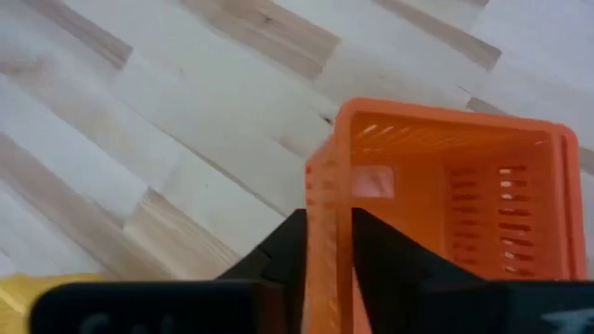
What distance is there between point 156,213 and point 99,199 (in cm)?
5.7

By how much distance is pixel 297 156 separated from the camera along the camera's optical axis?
22.5 centimetres

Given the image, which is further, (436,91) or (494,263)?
(436,91)

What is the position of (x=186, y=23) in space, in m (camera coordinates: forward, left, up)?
(0.250, 0.095, 0.123)

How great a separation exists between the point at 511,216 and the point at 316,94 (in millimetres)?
145

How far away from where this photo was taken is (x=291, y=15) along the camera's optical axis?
0.23 metres

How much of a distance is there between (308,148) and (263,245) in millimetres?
153

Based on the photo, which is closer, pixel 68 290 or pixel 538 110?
pixel 68 290

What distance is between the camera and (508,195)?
0.465 ft

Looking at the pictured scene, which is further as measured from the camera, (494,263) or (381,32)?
(381,32)

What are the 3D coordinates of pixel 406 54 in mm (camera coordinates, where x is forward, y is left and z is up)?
(214, -77, 83)

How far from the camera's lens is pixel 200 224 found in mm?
237

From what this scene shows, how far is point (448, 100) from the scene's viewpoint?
20.7 centimetres

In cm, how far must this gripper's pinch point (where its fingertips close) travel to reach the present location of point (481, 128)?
6.9

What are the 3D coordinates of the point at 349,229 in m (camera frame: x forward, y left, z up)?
(0.091, -0.015, -0.018)

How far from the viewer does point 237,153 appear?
0.768 ft

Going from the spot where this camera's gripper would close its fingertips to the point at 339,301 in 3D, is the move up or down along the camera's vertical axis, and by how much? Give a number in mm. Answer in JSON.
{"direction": "down", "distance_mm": 19}

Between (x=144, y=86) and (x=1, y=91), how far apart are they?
0.16 metres

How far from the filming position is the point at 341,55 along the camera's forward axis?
223mm

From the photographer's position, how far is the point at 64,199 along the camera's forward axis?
0.864ft

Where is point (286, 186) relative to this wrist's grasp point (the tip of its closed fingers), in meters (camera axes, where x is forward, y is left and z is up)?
(0.115, 0.020, 0.007)

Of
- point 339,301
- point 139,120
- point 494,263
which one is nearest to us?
point 339,301

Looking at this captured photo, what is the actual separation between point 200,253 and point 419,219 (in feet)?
0.54

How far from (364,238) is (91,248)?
0.26 m

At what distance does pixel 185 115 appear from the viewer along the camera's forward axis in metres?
0.24

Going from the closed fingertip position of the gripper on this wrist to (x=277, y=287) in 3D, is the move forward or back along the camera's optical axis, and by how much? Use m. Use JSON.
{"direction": "back", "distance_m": 0.056}

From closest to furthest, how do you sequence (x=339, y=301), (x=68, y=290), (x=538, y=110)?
1. (x=68, y=290)
2. (x=339, y=301)
3. (x=538, y=110)
